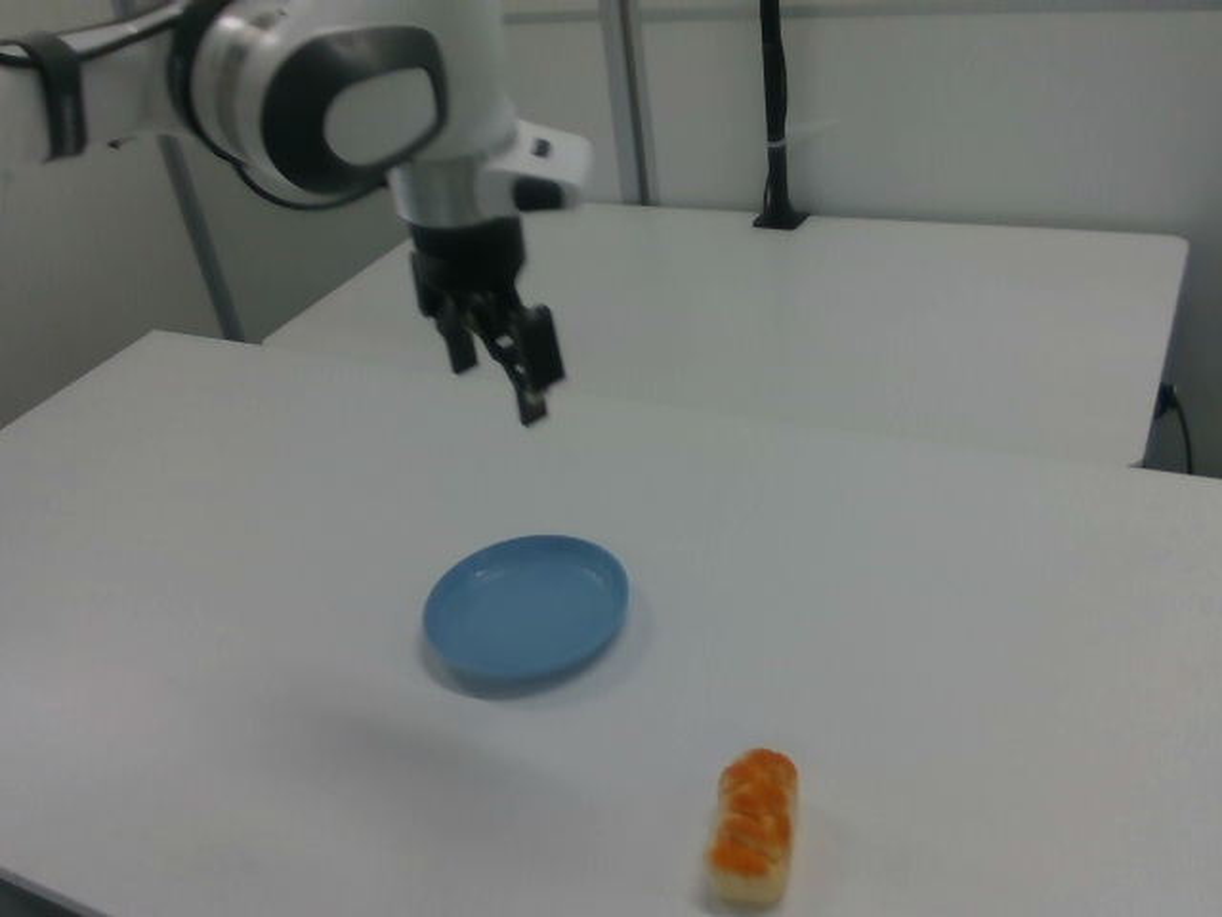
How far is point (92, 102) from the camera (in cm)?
64.1
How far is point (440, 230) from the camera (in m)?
0.757
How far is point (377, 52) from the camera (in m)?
0.623
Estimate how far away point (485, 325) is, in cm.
80.5
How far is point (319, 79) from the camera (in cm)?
60.7
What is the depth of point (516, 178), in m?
0.720
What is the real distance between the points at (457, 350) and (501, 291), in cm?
12.1
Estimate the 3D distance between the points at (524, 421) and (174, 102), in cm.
31.2
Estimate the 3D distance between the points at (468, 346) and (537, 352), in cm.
12.8
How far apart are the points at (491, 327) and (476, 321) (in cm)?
1.1
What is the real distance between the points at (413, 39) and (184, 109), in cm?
14.3
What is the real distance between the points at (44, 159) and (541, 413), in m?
0.356
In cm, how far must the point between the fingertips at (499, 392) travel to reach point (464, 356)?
4.5
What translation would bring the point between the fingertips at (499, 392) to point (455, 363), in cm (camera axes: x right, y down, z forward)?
-3.6, -2.3, 1.6
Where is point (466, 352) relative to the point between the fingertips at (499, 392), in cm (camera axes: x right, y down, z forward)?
-2.7, -3.2, 1.8
